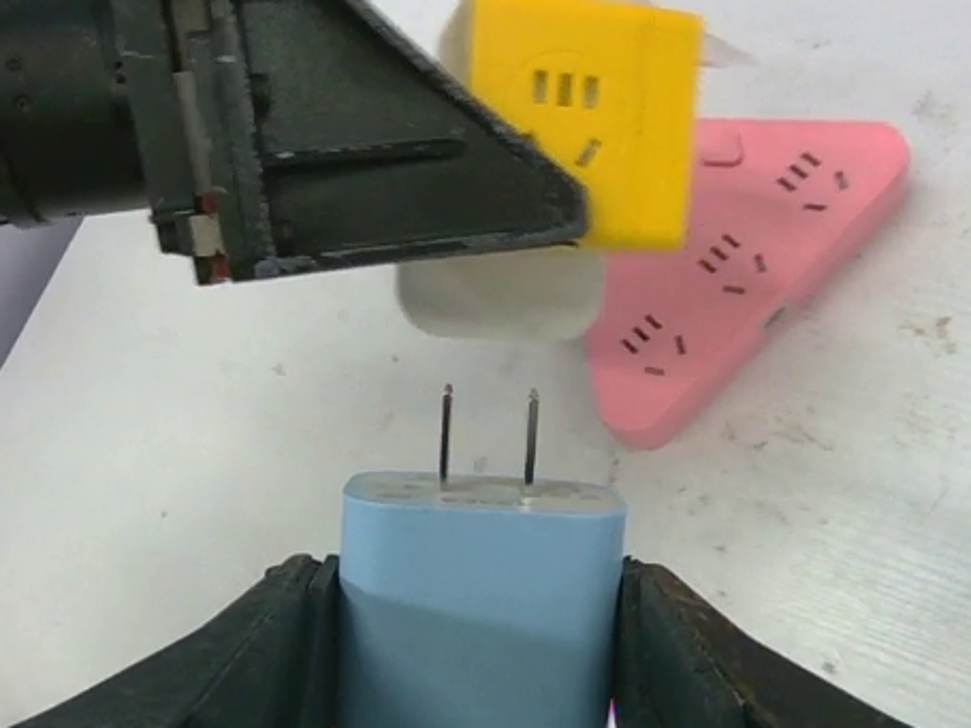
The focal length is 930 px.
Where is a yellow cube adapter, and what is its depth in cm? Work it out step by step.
Pixel: (583, 65)
Edges: (494, 110), (692, 129)
Size in the image = sqrt((692 - 494)**2 + (129 - 110)**2) = 199 px
Actual size ~ 5.0 cm
Distance from the camera = focal length * actual size / size in the image = 930 * 5.0 / 199 = 23.4 cm
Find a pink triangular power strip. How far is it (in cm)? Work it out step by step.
Pixel: (797, 178)
Edges: (593, 377), (839, 122)
Size in the image = sqrt((839 - 593)**2 + (377 - 122)**2) = 354 px
Actual size ~ 13.1 cm
Distance from the camera = focal length * actual size / size in the image = 930 * 13.1 / 354 = 34.4 cm
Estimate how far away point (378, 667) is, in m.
0.130
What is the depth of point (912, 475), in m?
0.326
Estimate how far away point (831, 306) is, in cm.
35.8
